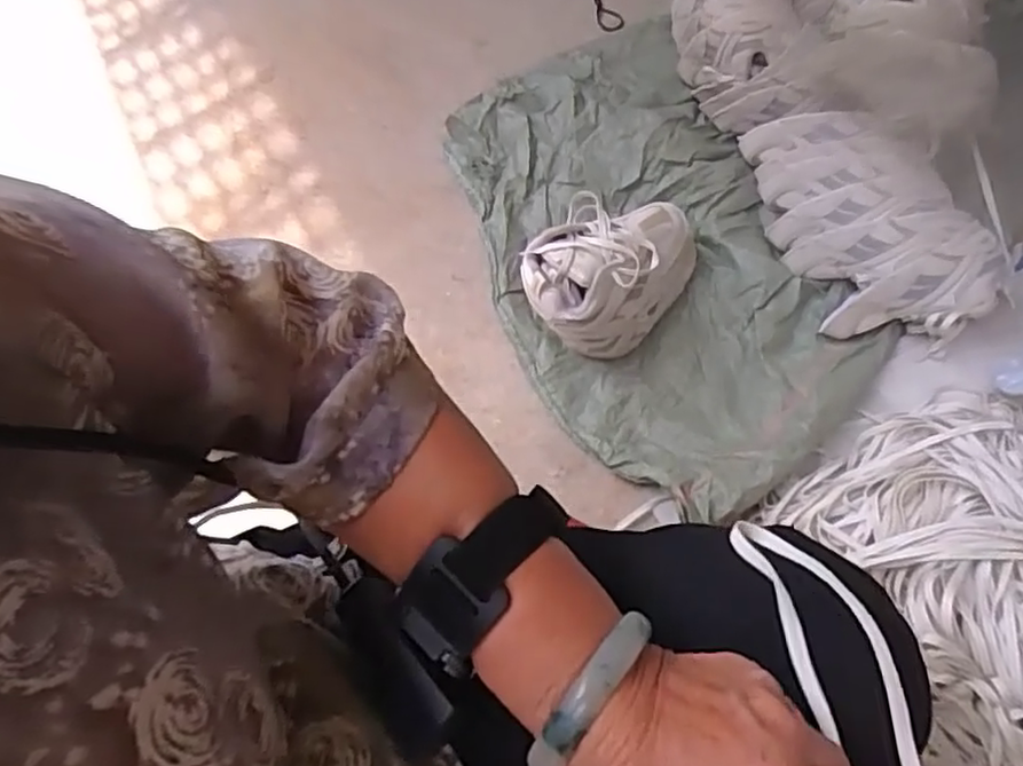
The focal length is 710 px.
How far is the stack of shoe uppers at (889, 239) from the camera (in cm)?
87.0
